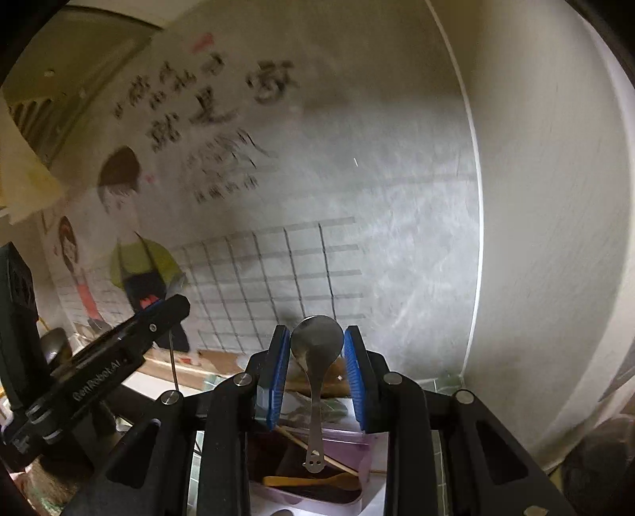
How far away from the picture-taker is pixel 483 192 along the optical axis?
0.675ft

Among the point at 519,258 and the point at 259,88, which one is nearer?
the point at 519,258

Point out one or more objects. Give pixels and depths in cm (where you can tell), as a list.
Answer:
- wooden spoon [310, 481]
- round metal spoon [316, 345]: 13.2 cm
- green-checked mat [445, 383]: 29.9 cm

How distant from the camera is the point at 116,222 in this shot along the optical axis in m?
0.335

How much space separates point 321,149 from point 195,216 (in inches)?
7.29

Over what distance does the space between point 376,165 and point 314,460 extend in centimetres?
25.0

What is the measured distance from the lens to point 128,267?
370 mm

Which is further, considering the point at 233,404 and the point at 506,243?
the point at 506,243

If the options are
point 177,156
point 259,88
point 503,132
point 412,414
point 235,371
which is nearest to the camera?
point 412,414

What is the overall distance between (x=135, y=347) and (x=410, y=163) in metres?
0.273

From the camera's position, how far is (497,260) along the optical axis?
197 millimetres

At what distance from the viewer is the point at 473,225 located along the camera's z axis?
0.745 ft

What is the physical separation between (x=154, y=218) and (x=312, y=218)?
0.249m

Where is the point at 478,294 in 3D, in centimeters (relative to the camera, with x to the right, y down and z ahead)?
(20.0, 3.0, 25.4)

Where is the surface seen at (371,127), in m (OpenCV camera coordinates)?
(0.055, -0.144, 0.212)

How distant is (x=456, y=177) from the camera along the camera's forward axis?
21.2 cm

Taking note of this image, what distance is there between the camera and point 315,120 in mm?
220

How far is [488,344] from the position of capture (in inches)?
8.77
